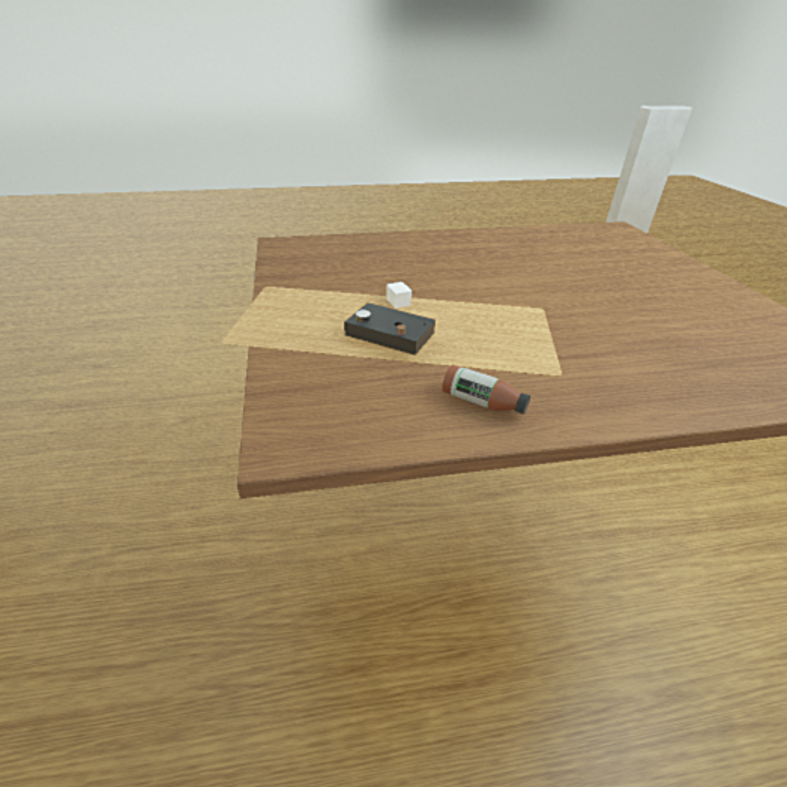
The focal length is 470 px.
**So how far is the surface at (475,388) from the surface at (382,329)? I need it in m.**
roughly 0.228 m

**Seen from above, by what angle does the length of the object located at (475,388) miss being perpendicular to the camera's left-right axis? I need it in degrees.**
roughly 62°

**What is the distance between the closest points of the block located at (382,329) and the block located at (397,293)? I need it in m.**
roughly 0.057 m

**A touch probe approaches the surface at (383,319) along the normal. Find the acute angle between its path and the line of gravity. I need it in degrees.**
roughly 0°

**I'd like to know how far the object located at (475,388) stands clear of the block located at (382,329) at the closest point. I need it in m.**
roughly 0.098 m

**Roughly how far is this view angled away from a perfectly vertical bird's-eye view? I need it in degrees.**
roughly 53°

